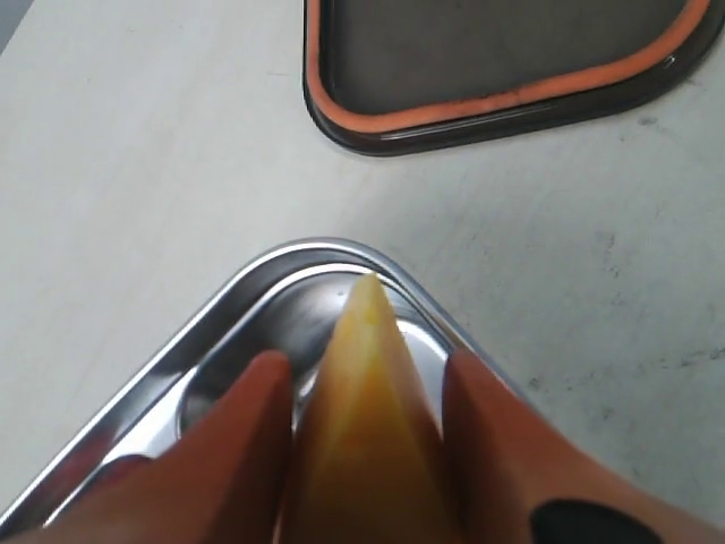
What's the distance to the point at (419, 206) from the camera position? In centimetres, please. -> 21.1 cm
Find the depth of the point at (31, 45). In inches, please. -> 14.2 in
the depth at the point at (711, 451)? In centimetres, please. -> 15.4 cm
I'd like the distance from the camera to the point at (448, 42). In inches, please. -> 8.5 in
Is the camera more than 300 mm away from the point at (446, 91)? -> no
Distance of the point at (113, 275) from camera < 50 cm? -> yes
